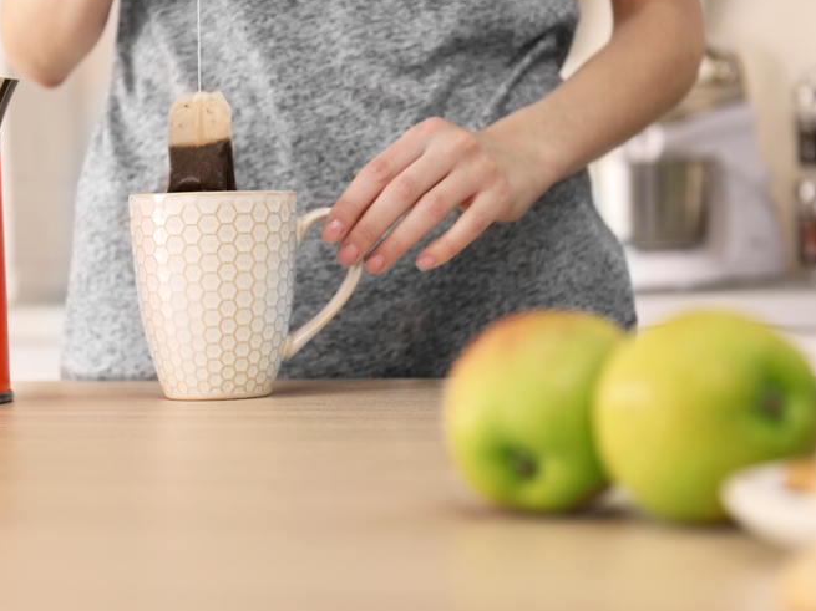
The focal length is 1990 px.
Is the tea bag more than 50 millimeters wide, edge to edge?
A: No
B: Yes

A

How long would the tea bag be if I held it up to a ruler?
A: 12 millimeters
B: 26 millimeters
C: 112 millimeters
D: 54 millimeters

D

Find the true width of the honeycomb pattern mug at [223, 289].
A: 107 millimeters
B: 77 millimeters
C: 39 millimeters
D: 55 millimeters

A

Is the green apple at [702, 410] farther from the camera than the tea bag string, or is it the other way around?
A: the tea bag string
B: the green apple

A

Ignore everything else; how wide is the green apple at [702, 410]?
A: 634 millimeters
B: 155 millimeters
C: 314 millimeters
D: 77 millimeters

D

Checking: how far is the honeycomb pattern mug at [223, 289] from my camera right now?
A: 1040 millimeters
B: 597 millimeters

A

